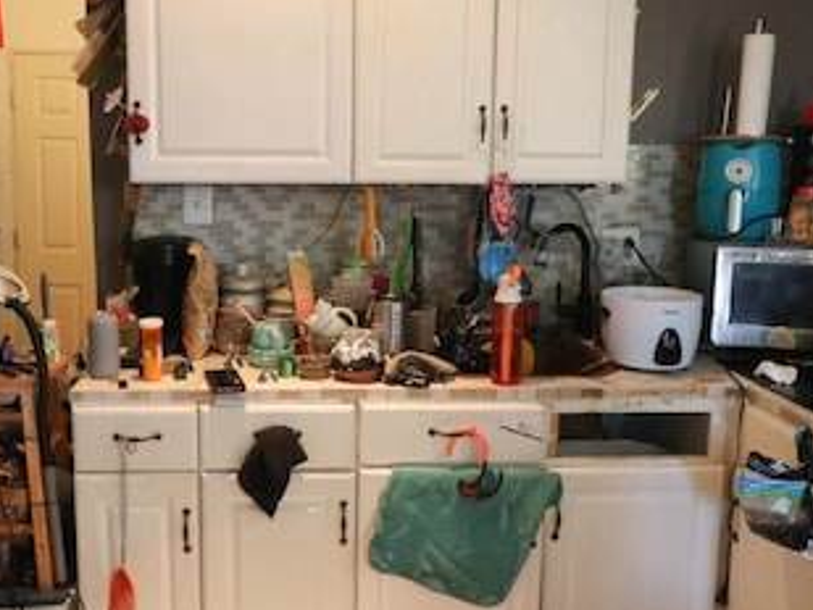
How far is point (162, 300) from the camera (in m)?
2.307
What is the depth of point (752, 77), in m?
2.297
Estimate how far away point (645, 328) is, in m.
2.131
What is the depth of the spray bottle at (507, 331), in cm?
207.2
